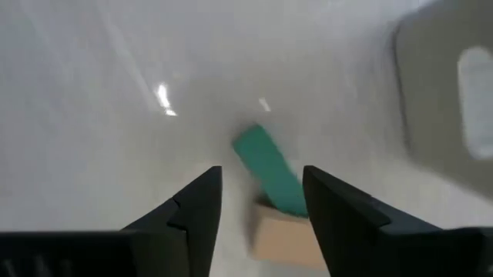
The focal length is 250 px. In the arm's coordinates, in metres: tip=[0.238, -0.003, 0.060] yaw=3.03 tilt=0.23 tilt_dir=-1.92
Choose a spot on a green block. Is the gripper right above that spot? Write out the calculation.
Green block: at (269, 178)
Going straight down, the gripper lands at: (256, 152)
Error right in the image ≈ 0.008 m
Error up in the image ≈ -0.018 m
Image right, in the arm's axes = (cos(yaw), sin(yaw)) = (cos(3.03), sin(3.03)) = (-0.994, 0.111)
Image up, in the arm's axes = (-sin(yaw), cos(yaw)) = (-0.111, -0.994)
Move = error right * image right + error up * image up = 0.008 * (-0.994, 0.111) + (-0.018) * (-0.111, -0.994) = (-0.006, 0.019) m
New position = tip + move = (0.238, -0.003) + (-0.006, 0.019) = (0.232, 0.016) m
Distance to move = sqrt((-0.006)^2 + 0.019^2) = 0.01992 m
Lined up (within 0.02 m)? 0.01992 < 0.02, so yes
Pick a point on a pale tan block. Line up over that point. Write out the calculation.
Pale tan block: at (286, 235)
Going straight down, the gripper lands at: (256, 152)
Error right in the image ≈ 0.019 m
Error up in the image ≈ -0.054 m
Image right, in the arm's axes = (cos(yaw), sin(yaw)) = (cos(3.03), sin(3.03)) = (-0.994, 0.111)
Image up, in the arm's axes = (-sin(yaw), cos(yaw)) = (-0.111, -0.994)
Move = error right * image right + error up * image up = 0.019 * (-0.994, 0.111) + (-0.054) * (-0.111, -0.994) = (-0.013, 0.056) m
New position = tip + move = (0.238, -0.003) + (-0.013, 0.056) = (0.225, 0.053) m
Distance to move = sqrt((-0.013)^2 + 0.056^2) = 0.057 m
Lined up already (within 0.02 m)? 0.057 >= 0.02, so no
